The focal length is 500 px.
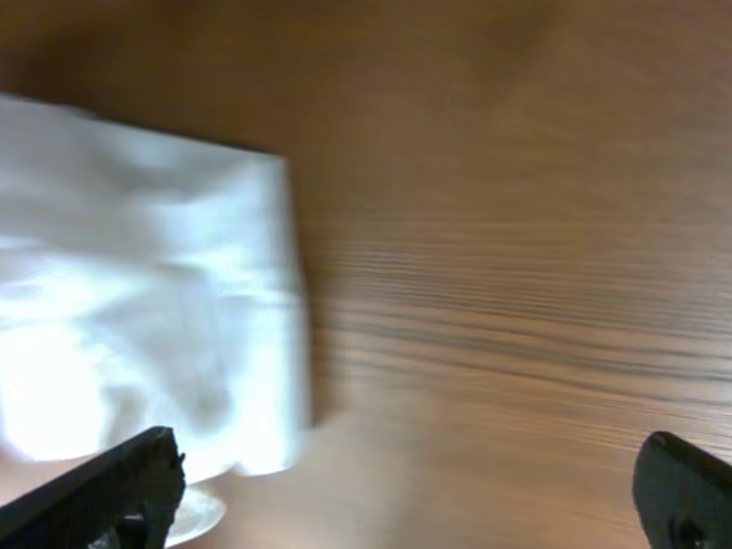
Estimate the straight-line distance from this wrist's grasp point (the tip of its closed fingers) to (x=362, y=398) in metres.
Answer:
0.151

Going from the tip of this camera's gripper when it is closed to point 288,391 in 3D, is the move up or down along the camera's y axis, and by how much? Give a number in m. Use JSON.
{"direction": "down", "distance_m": 0.024}

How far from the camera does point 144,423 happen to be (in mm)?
255

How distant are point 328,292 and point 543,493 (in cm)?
13.3

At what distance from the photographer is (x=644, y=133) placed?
13.7cm

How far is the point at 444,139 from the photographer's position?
0.166 m

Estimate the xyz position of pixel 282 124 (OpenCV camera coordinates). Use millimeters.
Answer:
(-31, -58, 193)

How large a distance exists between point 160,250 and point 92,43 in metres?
0.093

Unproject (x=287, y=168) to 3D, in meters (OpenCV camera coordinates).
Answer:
(-0.031, -0.042, 0.201)

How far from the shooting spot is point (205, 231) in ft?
0.721

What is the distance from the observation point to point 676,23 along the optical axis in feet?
0.401

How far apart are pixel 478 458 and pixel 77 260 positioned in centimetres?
19.0

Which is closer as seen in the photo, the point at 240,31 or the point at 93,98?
the point at 240,31

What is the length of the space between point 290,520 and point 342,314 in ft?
0.593

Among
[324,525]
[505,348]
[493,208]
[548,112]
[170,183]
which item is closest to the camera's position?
[548,112]

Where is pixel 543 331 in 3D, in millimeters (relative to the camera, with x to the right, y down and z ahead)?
(67, 21, 181)

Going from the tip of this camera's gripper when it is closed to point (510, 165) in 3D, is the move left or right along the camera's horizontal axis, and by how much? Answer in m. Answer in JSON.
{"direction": "right", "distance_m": 0.039}

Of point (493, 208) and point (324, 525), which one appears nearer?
point (493, 208)

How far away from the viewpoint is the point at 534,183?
0.158 metres

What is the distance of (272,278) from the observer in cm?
22.4

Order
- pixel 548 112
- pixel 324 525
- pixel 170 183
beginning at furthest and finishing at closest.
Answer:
pixel 324 525, pixel 170 183, pixel 548 112

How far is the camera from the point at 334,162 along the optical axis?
19.0 cm

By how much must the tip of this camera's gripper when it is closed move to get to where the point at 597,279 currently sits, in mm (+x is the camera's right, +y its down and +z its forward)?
(71, -33, 68)

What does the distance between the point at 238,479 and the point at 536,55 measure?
0.305 meters

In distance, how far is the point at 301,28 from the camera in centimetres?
17.2

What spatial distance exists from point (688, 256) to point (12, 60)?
0.987 feet
